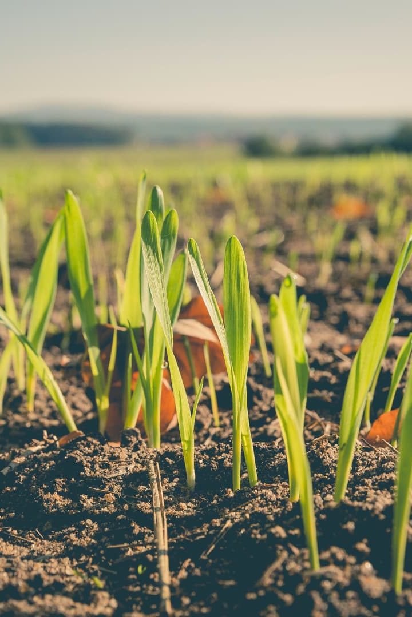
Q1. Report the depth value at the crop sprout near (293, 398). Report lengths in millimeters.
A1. around 249 millimetres

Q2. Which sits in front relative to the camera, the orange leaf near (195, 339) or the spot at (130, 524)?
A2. the spot at (130, 524)

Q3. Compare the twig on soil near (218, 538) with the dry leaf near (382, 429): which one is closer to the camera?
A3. the twig on soil

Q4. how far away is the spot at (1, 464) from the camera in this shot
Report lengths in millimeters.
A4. around 335 millimetres

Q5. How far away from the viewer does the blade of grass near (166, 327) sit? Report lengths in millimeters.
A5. around 282 millimetres

